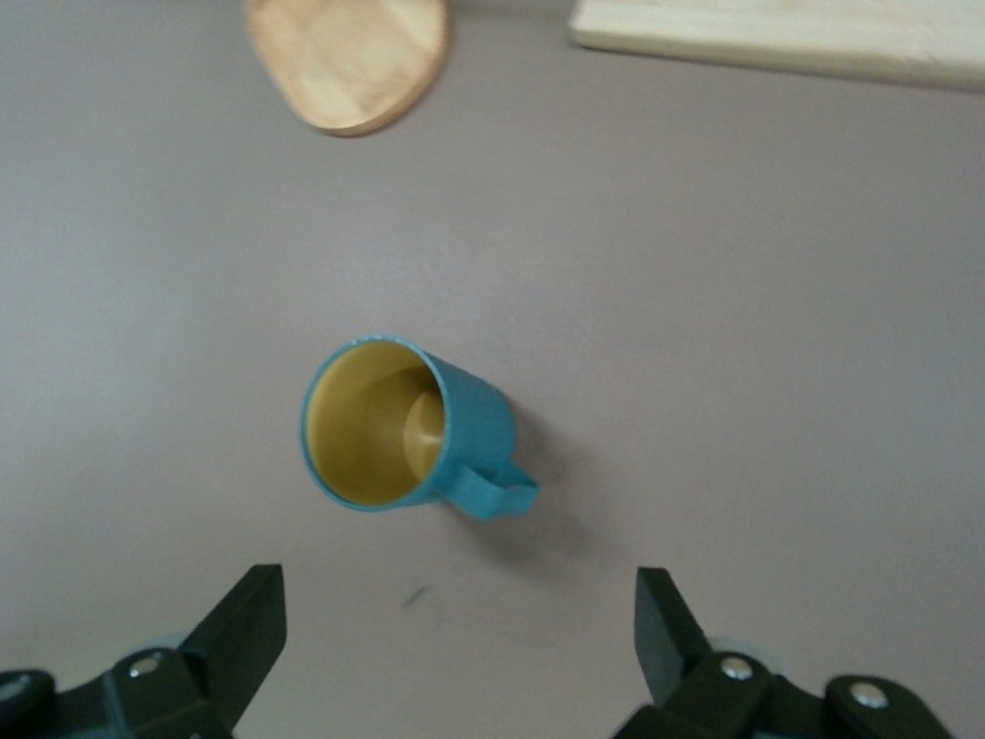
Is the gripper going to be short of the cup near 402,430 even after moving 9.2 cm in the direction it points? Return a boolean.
True
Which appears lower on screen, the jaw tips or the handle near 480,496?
The jaw tips
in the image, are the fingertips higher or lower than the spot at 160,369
Lower
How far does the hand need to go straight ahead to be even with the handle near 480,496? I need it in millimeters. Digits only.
107
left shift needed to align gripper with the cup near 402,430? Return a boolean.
True
